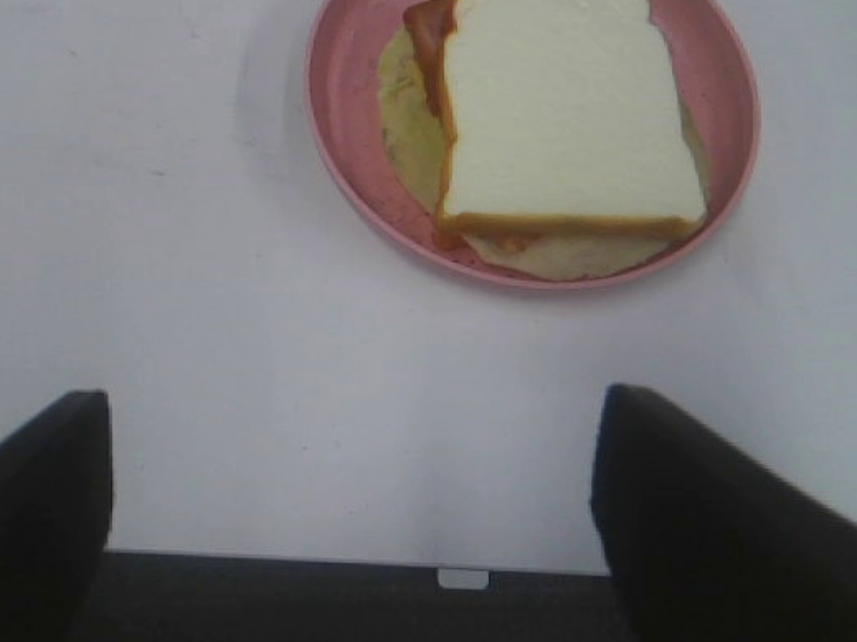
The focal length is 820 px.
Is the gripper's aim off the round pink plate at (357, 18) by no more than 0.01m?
no
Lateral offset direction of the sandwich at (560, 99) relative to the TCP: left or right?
Easy: right.
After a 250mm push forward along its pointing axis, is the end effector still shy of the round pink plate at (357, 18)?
yes
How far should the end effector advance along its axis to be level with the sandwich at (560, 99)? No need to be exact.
About 0.25m along the axis.
